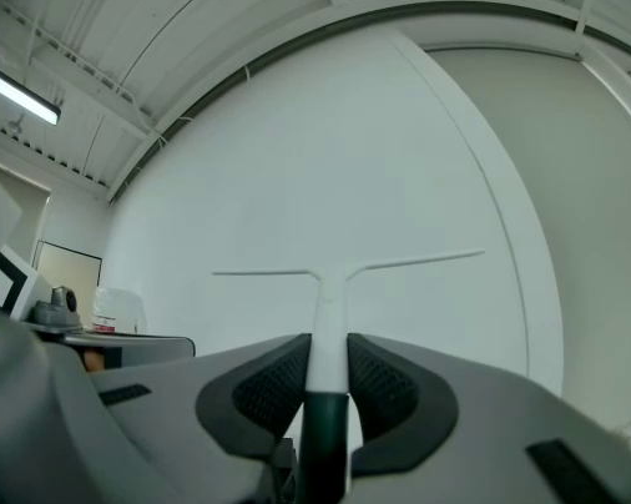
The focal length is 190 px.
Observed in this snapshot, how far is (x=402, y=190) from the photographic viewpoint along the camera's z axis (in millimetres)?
387

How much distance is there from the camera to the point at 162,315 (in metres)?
0.698

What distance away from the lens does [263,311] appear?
1.542ft

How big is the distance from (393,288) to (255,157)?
653 mm

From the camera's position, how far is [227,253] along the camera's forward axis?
22.82 inches

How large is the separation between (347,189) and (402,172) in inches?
5.53

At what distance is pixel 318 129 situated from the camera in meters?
0.549

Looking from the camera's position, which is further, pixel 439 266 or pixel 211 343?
pixel 211 343

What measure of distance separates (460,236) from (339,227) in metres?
0.263

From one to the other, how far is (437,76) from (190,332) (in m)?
1.241

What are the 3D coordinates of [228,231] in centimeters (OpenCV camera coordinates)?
(-29.3, -6.6, 60.5)

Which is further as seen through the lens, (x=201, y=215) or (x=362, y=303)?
(x=201, y=215)

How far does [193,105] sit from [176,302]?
1.564 metres

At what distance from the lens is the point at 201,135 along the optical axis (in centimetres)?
100.7

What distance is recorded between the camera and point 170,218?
2.840 ft

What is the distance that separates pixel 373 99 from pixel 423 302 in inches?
24.63

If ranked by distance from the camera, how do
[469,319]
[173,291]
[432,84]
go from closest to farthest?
[469,319]
[432,84]
[173,291]

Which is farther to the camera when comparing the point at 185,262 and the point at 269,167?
the point at 185,262

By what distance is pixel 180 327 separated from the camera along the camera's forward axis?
0.618 m

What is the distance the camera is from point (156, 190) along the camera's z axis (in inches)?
44.55

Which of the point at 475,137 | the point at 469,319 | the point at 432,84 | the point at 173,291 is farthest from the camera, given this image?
the point at 173,291

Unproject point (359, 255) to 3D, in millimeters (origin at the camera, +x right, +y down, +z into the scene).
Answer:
(95, 7, 398)

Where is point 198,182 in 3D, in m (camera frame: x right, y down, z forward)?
(-0.576, -0.329, 0.809)
